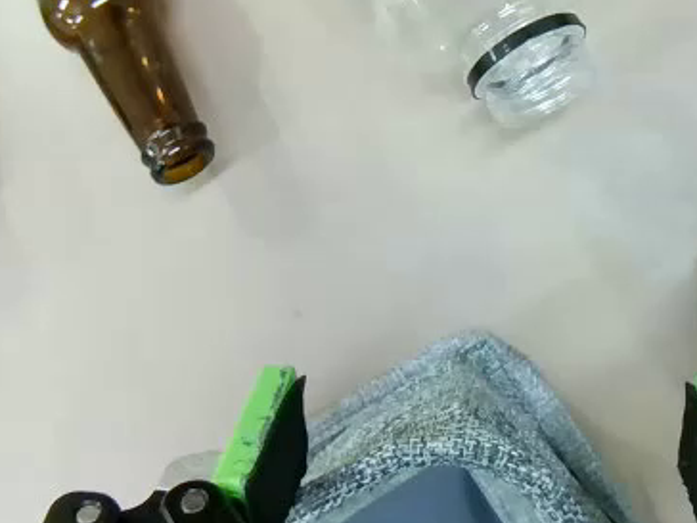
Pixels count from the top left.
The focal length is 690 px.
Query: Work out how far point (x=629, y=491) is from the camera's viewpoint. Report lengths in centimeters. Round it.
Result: 23 centimeters
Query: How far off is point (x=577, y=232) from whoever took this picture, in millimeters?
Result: 234 millimeters
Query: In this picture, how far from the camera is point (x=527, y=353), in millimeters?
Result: 239 millimeters
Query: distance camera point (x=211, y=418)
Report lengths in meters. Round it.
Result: 0.27 meters
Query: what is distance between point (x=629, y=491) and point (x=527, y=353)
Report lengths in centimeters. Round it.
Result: 6 centimeters
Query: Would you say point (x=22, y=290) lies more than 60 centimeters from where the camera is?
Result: no
